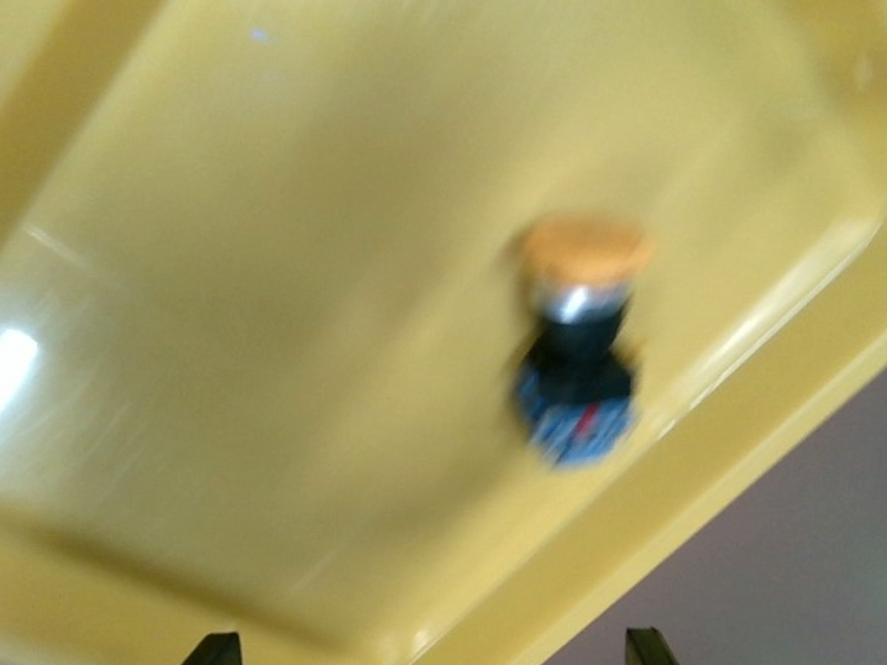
If someone wants the gripper to back off from the yellow-capped button at (580, 345), which way, right or left, should they move it in the camera's view? Answer: Left
If only the yellow-capped button at (580, 345) can be moved, which way, left or right, should it go in the camera image to line up with the gripper? Answer: Left
